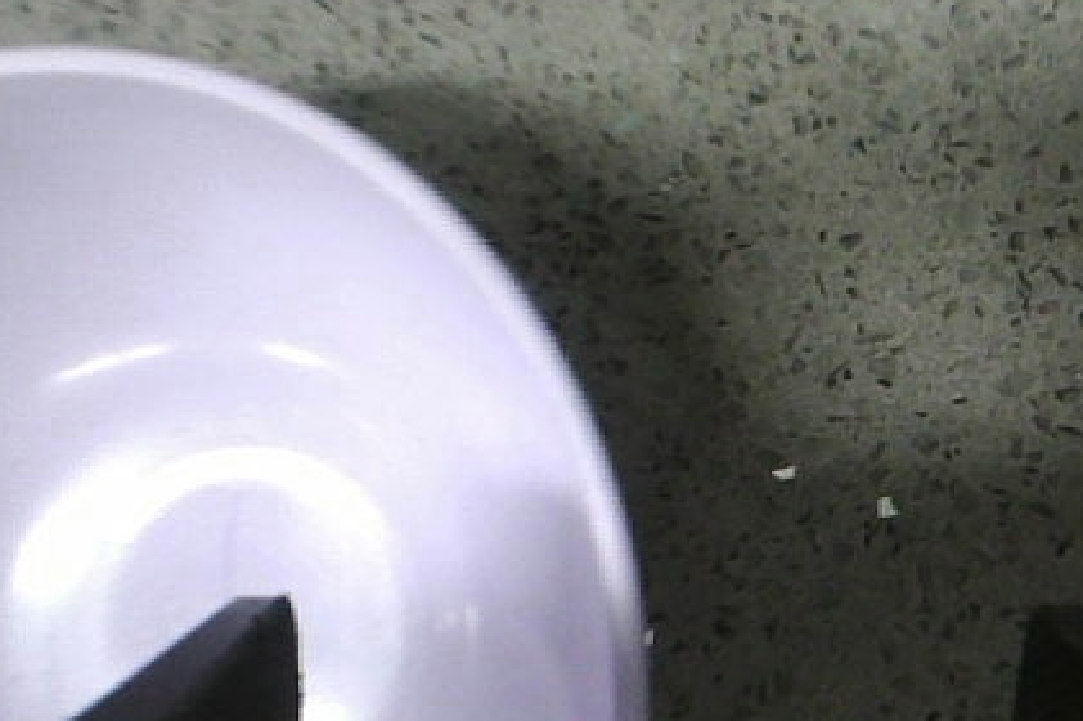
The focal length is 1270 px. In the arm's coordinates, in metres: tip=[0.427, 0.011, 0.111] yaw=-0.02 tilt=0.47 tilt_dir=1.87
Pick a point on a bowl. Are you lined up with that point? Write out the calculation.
Bowl: pixel (186, 359)
Where the gripper would land: (669, 696)
Error right in the picture ≈ -0.073 m
Error up in the picture ≈ 0.036 m
Picture right, in the arm's axes = (cos(yaw), sin(yaw)) = (cos(-0.02), sin(-0.02)) = (1.000, -0.020)
Picture up, in the arm's axes = (-sin(yaw), cos(yaw)) = (0.020, 1.000)
Move = error right · picture right + error up · picture up = -0.073 · (1.000, -0.020) + 0.036 · (0.020, 1.000) = (-0.072, 0.037) m
Target = tip + move = (0.427, 0.011) + (-0.072, 0.037) = (0.355, 0.048) m
Length of the move = √((-0.072)² + 0.037²) = 0.081 m
Lined up (within 0.02 m)? 0.081 ≥ 0.02, so no
